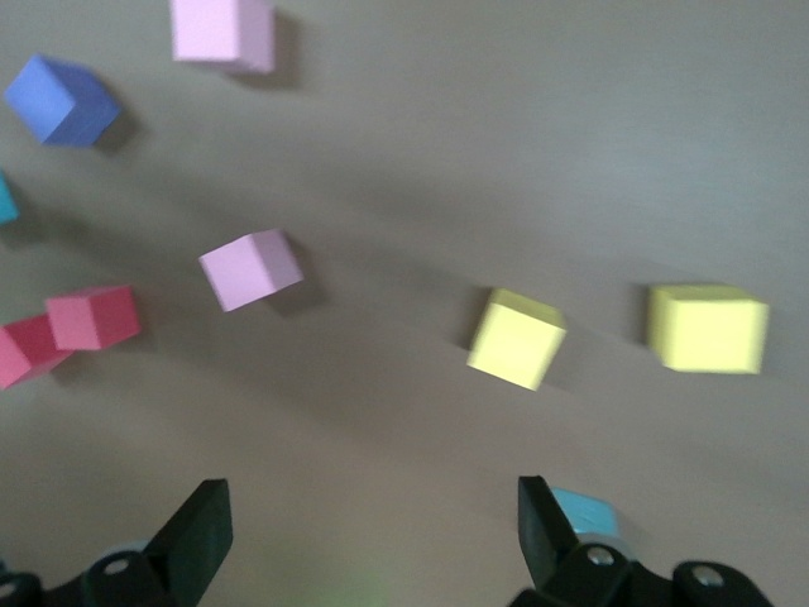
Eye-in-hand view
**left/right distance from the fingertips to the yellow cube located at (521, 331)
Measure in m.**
0.111 to the right

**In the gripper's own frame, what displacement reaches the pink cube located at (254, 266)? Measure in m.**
0.130 to the left / 0.062 up / 0.307 forward

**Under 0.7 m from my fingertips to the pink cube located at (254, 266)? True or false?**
True

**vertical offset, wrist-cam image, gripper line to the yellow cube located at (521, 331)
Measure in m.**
0.007 up

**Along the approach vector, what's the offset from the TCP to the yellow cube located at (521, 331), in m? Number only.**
0.257

